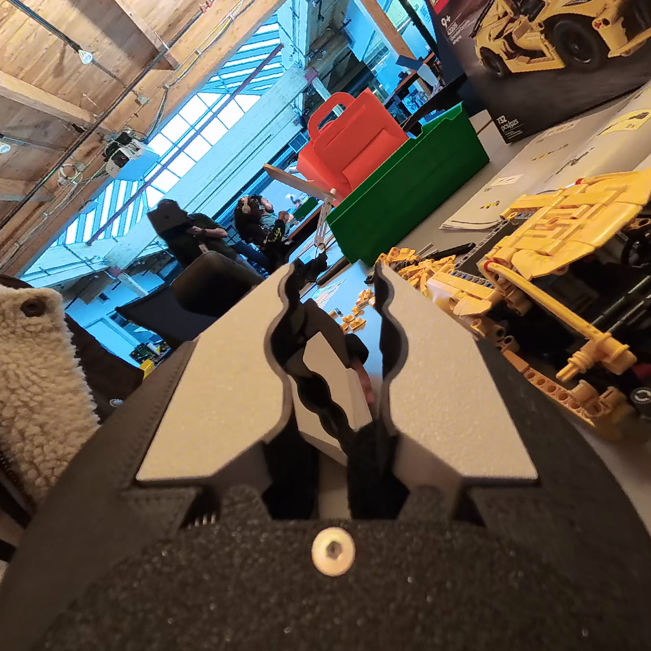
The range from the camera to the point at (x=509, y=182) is 42.3 cm.
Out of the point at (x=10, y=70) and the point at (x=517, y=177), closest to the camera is the point at (x=517, y=177).
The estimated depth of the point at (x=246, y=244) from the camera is 327.9 cm.
